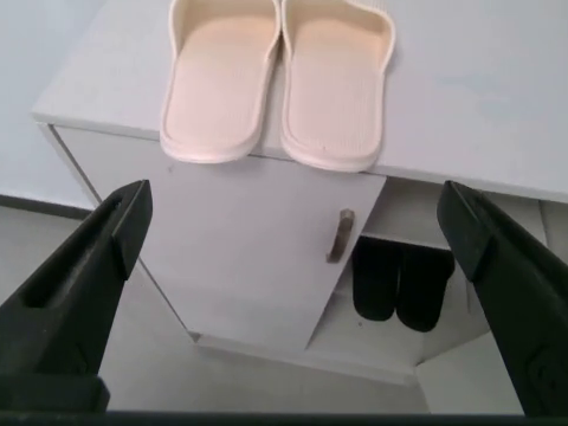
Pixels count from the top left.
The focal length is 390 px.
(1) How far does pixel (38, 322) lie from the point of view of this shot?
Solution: I'd estimate 0.07 meters.
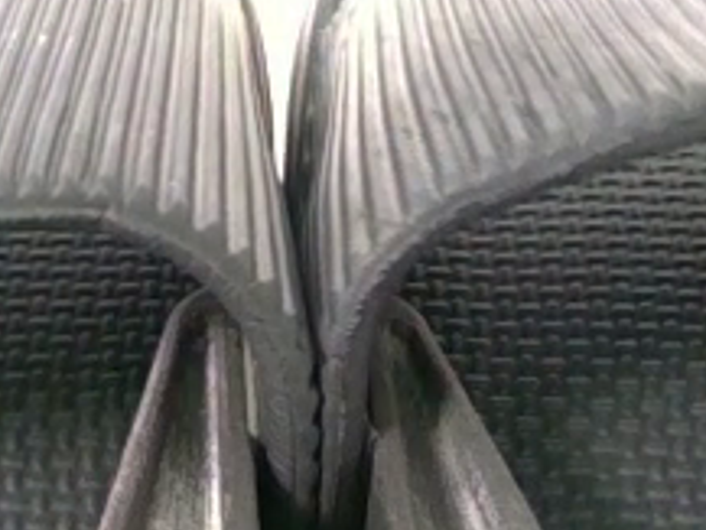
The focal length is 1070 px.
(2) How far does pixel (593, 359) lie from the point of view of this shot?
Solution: I'd estimate 0.13 meters.
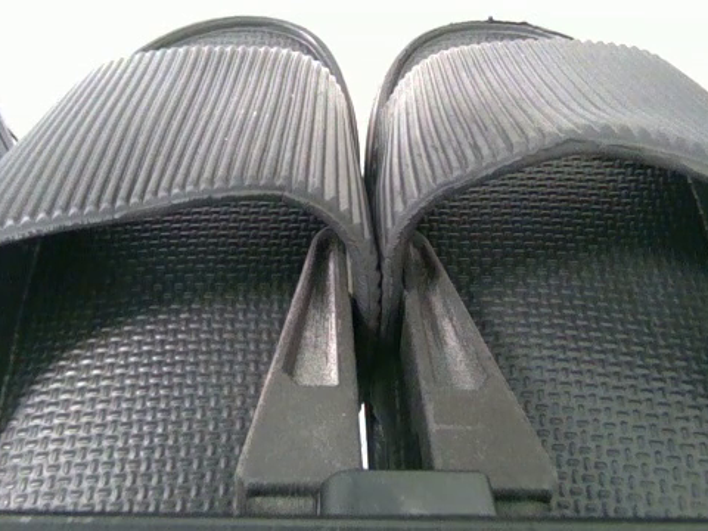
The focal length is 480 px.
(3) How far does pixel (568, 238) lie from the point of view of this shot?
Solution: I'd estimate 0.12 meters.
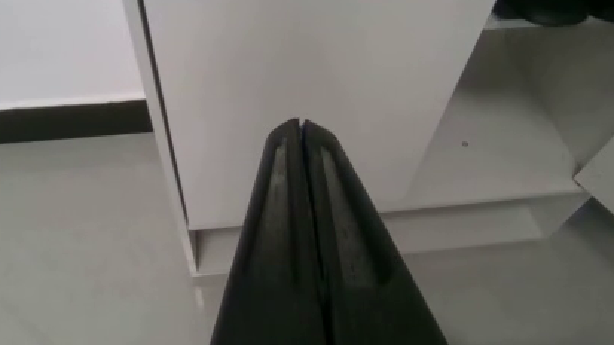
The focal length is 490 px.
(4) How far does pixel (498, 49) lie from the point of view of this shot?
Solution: I'd estimate 0.67 meters.
